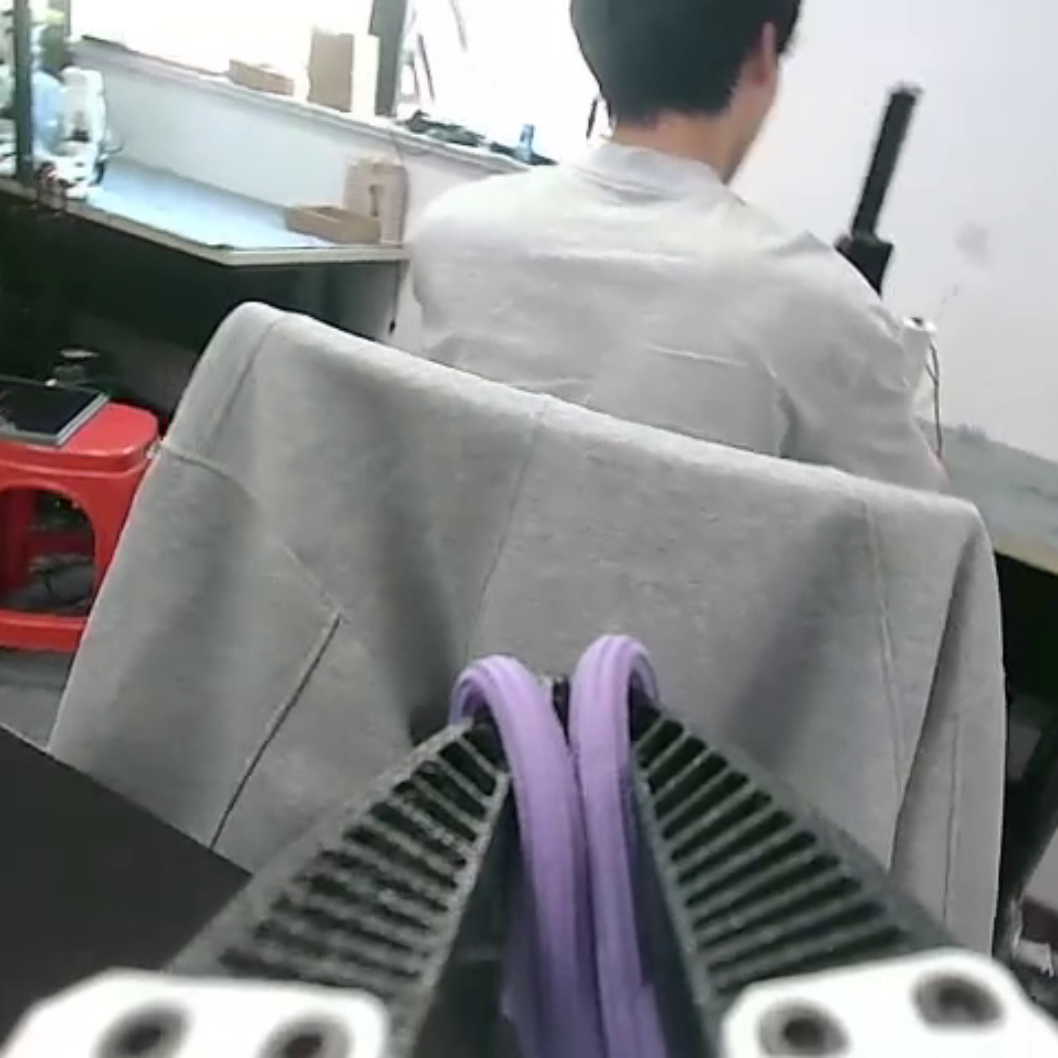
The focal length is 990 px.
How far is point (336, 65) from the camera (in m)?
2.467
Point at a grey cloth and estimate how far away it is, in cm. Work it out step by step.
Pixel: (364, 516)
Endpoints: (120, 549), (1001, 794)
Apparent size = √((1001 − 120)² + (794 − 549)²) = 914 px
Actual size ≈ 55.7 cm
Depth = focal length × actual size ÷ apparent size = 990 × 55.7 ÷ 914 = 60.3 cm
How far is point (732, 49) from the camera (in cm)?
74.9
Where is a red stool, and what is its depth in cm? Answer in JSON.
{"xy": [95, 472], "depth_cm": 156.7}
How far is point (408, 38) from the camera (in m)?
2.432
